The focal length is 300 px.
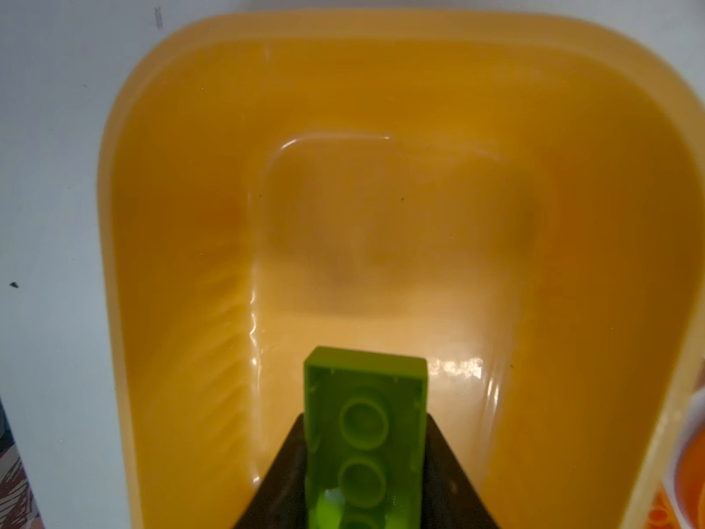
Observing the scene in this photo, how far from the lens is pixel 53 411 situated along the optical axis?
0.227m

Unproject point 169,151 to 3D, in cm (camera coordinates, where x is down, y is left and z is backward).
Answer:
(-3.7, 6.4, -10.7)

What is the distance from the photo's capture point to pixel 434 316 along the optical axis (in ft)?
0.462

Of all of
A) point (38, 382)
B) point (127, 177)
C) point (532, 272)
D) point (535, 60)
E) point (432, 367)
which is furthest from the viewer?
point (38, 382)

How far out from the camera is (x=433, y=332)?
5.61 inches

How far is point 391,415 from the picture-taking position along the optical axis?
0.244 feet

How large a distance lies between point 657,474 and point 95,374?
0.284 meters

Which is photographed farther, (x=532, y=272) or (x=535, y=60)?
(x=532, y=272)

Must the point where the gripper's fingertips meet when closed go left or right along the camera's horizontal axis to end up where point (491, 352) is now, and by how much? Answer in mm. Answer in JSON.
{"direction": "right", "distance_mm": 63}

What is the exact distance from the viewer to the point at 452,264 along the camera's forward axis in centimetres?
13.3

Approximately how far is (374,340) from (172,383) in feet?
0.305

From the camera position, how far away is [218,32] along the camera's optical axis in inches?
2.98

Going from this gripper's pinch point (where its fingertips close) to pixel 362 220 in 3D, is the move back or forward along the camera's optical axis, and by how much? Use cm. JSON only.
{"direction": "forward", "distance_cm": 4.2}

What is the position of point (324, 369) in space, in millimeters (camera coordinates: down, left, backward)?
(25, 7, -76)

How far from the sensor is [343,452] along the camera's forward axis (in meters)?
0.078

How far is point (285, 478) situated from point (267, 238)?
0.339 ft

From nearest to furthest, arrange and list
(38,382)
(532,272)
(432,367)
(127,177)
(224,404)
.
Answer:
(127,177) → (532,272) → (432,367) → (224,404) → (38,382)

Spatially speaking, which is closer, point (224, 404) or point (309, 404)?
point (309, 404)

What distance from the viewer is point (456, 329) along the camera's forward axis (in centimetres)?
14.0

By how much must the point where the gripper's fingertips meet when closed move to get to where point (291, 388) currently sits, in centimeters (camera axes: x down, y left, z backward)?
(1.6, 3.6, -7.5)

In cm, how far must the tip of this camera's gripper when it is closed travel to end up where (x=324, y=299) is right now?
6.7

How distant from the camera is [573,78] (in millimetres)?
61

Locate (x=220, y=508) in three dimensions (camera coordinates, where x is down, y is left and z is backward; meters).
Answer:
(0.130, 0.075, -0.176)

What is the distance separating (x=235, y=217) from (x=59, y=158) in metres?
0.122

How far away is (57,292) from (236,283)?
5.48 inches

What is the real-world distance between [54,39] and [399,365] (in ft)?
0.765

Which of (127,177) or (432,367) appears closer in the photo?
(127,177)
